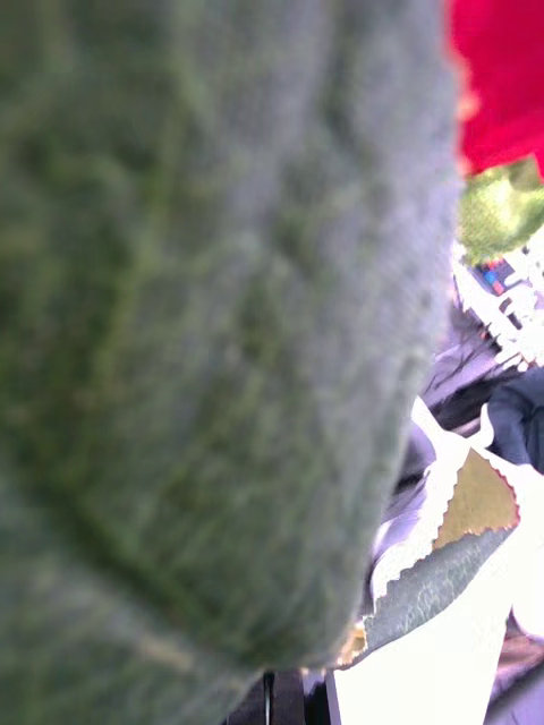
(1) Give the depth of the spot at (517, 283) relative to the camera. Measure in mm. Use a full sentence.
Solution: The camera is separated from the spot at (517, 283) by 2781mm.
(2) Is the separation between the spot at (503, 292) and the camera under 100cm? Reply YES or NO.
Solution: NO
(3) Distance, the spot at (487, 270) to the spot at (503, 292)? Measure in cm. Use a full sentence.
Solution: The spot at (487, 270) and the spot at (503, 292) are 22.4cm apart.
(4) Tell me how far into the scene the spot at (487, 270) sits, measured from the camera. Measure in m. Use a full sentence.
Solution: Relative to the camera, the spot at (487, 270) sits at a depth of 2.929m.
